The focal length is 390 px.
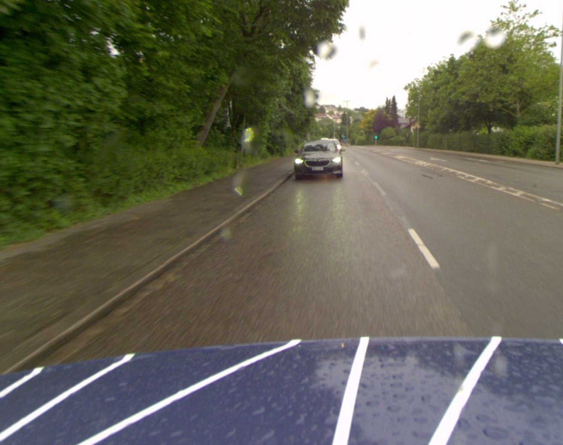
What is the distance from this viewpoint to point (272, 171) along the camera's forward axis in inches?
732

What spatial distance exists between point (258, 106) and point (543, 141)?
18.8m

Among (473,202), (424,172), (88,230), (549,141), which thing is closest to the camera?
(88,230)

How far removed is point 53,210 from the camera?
686cm

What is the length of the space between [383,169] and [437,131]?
40.1 m

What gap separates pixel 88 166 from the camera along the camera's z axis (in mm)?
8134

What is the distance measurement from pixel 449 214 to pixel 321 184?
22.5 ft

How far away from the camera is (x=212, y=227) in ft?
24.8

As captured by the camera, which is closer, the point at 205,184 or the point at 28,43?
the point at 28,43

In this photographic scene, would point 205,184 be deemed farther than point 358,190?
Yes

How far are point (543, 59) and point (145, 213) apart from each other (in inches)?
1370

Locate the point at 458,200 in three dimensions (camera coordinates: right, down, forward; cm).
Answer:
(453, -48, 936)

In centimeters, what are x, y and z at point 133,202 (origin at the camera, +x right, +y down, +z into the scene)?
(-296, -49, 909)

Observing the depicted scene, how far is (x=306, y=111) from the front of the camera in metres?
35.9

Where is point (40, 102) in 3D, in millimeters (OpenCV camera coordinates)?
(-2956, -1568, 5500)

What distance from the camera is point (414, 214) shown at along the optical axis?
817cm

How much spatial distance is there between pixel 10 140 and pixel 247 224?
3.92m

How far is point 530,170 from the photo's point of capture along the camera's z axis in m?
17.2

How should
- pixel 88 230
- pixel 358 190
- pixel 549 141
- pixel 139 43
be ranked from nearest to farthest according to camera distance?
1. pixel 139 43
2. pixel 88 230
3. pixel 358 190
4. pixel 549 141

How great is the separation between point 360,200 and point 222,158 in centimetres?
643

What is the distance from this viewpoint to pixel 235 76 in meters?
14.9

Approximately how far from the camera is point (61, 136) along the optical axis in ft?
20.6
